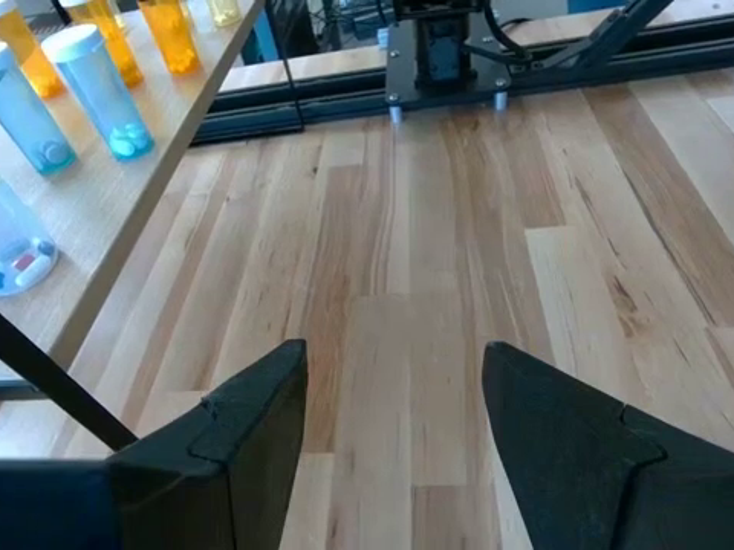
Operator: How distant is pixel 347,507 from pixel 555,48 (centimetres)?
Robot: 49.0
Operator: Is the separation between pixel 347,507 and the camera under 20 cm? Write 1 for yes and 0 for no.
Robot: 0
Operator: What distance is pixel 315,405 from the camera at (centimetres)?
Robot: 30.6
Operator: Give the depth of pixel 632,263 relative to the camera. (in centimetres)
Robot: 34.0
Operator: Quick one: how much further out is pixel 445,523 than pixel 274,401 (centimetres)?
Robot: 17.2
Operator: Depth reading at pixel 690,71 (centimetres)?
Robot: 48.9
